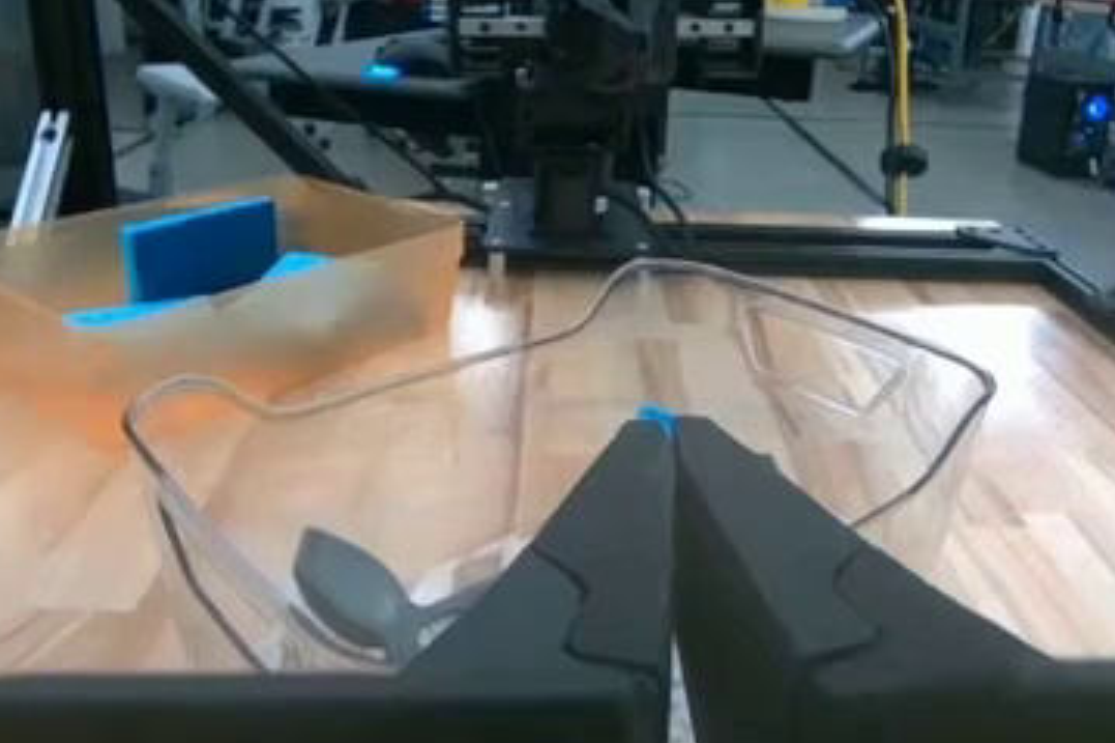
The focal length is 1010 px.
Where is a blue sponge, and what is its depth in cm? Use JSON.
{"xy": [206, 250], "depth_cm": 64.5}
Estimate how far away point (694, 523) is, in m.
0.083
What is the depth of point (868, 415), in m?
0.543
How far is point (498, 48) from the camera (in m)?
0.579
